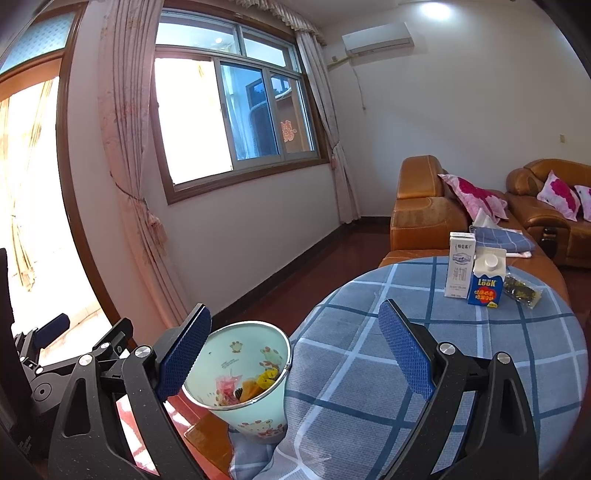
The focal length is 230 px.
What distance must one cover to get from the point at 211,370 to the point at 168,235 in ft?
2.98

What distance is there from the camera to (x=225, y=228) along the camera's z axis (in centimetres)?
143.5

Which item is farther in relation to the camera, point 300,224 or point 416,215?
point 300,224

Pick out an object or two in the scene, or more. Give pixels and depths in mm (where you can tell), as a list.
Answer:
- dark snack packet (523, 290)
- blue plaid tablecloth (480, 351)
- white milk carton (459, 263): 354 mm
- folded blue cloth (504, 239)
- blue LOOK carton (487, 276)
- orange leather sofa (424, 213): 1072 mm

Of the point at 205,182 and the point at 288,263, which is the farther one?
the point at 288,263

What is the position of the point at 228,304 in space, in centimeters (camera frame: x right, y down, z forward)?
(-43.2, 42.3, 147.0)

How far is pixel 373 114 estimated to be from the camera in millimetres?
2231

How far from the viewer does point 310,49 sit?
75.36 inches

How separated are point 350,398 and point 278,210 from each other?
65.67 inches

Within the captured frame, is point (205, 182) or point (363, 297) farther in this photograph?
point (205, 182)

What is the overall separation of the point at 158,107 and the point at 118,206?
602mm

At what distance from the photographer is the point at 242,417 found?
274mm

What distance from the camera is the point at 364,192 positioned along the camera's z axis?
2632 mm

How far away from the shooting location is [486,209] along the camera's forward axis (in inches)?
40.94

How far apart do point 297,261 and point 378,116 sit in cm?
188.2

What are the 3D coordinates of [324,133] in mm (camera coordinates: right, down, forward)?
(364, -1217, 2334)

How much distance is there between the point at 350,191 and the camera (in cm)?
256.6

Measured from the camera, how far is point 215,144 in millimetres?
1397
